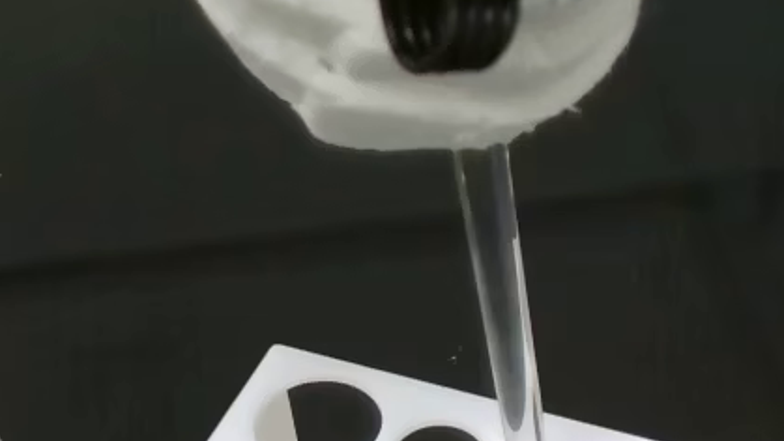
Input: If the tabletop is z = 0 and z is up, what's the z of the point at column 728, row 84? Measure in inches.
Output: 0.0 in
